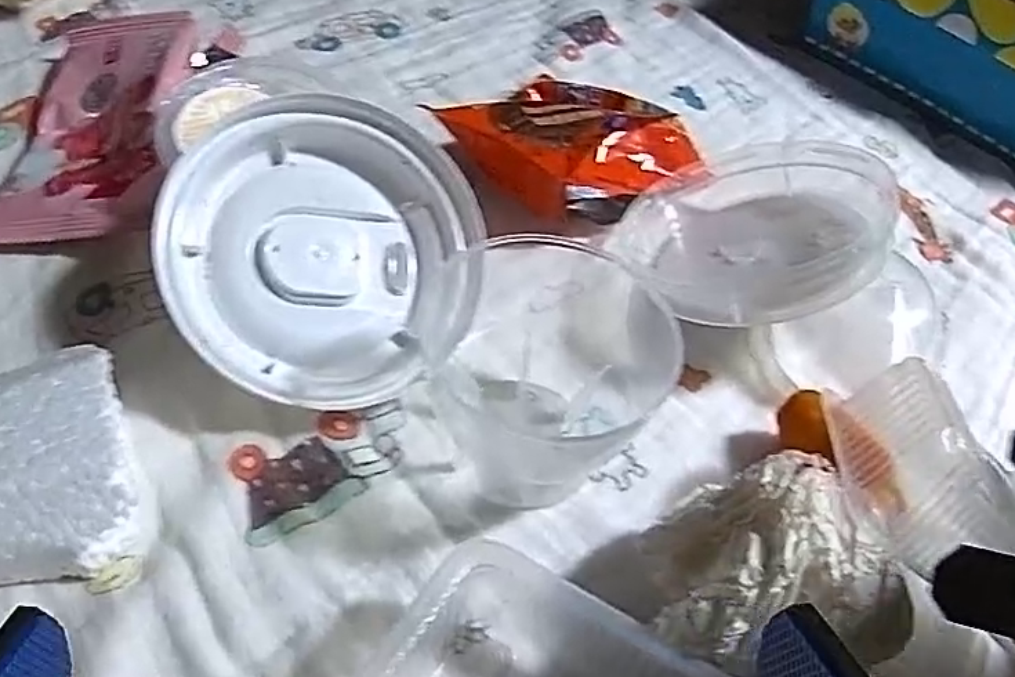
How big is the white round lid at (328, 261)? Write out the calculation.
True size ≈ 9.5 cm
Endpoints: (217, 127), (421, 374)
Size in pixels = √((421 - 217)² + (374 - 127)²) = 320 px
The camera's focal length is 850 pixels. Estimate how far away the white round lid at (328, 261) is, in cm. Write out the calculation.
Depth = focal length · true size / size in pixels = 850 · 9.5 / 320 = 25.2 cm
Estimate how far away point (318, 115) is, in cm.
25.2
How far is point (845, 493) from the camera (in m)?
0.174
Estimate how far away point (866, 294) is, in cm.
28.2
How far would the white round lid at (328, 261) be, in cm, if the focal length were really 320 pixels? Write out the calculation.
Depth = focal length · true size / size in pixels = 320 · 9.5 / 320 = 9.5 cm
